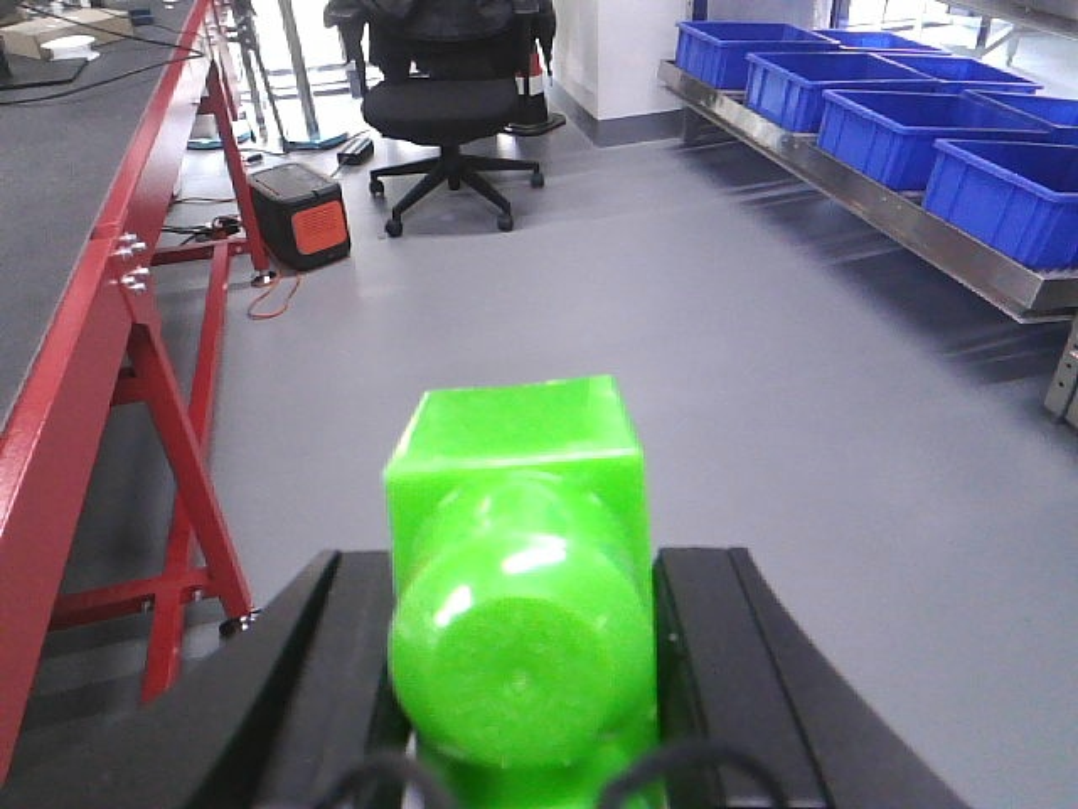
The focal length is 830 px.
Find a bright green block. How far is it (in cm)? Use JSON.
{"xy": [522, 639], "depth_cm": 8.3}
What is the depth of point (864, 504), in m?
1.693
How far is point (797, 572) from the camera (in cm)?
156.2
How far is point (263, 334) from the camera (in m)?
2.404
